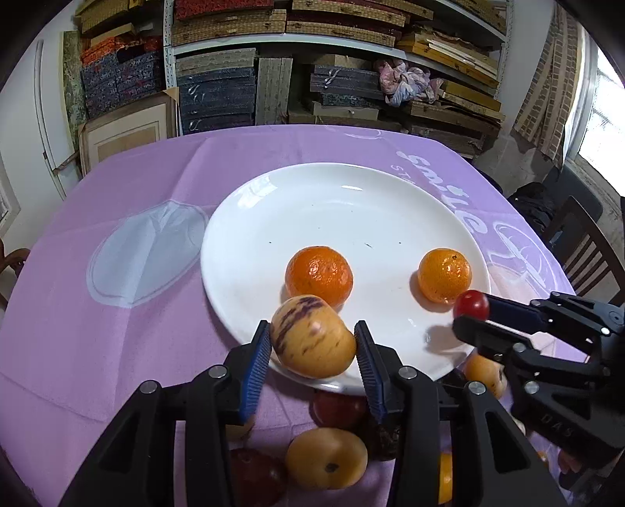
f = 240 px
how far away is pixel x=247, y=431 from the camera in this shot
12.1 cm
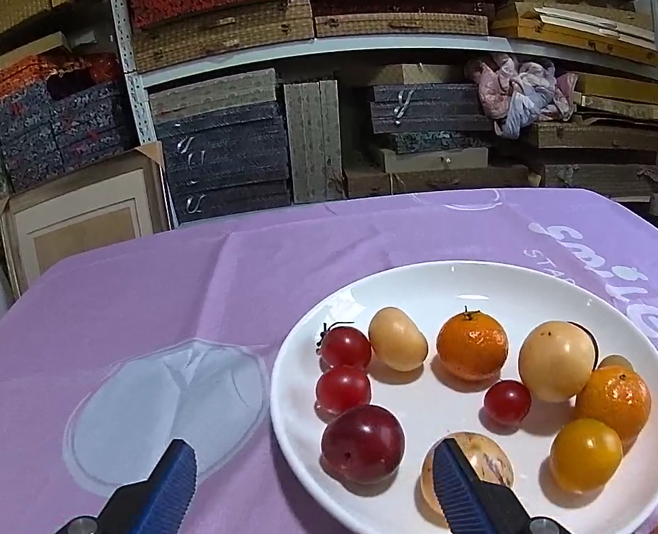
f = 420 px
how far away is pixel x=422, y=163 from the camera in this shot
128.6 cm
